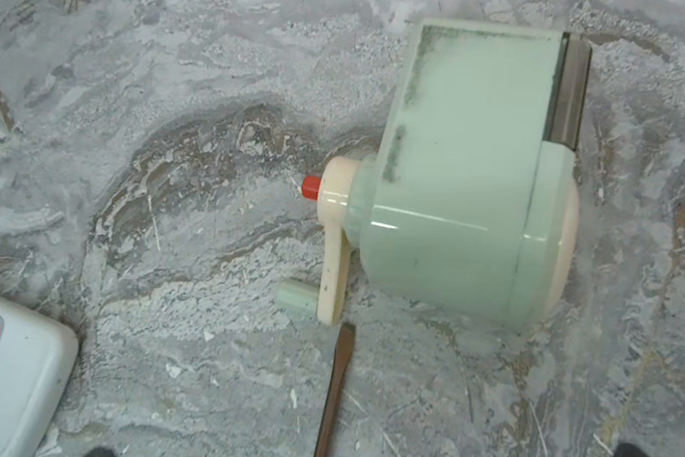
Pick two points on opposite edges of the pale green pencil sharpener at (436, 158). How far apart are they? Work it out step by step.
Physical span ≈ 8.7 cm
Edges: (424, 300), (449, 20)
Apparent span = √((449 − 424)² + (300 − 20)²) = 281 px
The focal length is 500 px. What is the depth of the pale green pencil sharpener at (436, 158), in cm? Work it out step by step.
Depth = focal length × physical span / apparent span = 500 × 8.7 / 281 = 15.5 cm
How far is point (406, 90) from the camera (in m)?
0.164
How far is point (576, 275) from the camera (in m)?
0.189
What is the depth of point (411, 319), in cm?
19.6
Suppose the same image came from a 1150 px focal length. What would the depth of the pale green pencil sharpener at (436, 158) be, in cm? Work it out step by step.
Depth = focal length × physical span / apparent span = 1150 × 8.7 / 281 = 35.6 cm
